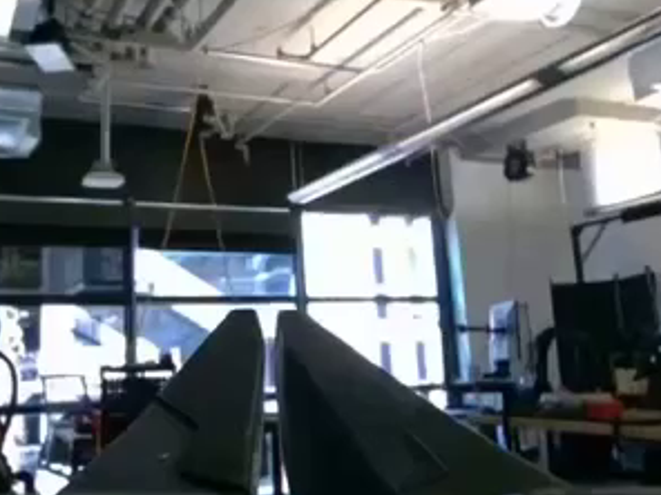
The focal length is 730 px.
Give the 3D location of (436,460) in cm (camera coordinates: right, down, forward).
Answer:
(0.9, 1.9, 6.7)

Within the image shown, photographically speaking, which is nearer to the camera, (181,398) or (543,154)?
(181,398)

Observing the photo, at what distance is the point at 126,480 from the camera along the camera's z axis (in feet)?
0.193

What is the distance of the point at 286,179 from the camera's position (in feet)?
17.089

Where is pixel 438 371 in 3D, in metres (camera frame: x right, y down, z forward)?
(0.716, 0.845, 5.177)

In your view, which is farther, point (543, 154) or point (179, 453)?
point (543, 154)

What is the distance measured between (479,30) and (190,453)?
161.45 inches

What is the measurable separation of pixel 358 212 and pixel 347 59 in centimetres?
141.8

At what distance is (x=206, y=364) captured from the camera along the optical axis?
0.084 metres

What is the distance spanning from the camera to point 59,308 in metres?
4.528

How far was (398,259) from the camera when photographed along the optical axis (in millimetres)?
5294

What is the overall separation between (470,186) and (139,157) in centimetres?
230.1

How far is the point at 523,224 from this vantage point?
17.421 ft

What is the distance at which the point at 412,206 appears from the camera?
5.380 m

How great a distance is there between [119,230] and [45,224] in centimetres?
48.8

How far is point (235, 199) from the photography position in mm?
5068

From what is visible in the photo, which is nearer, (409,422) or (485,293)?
(409,422)

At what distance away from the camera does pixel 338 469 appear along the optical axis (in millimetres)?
78

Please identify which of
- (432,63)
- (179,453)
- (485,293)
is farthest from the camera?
(485,293)

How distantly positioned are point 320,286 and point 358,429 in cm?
506.0

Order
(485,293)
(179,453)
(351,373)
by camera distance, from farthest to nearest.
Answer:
(485,293)
(351,373)
(179,453)

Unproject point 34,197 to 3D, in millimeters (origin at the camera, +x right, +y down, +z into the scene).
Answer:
(-1946, -329, 4577)

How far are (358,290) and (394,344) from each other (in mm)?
439
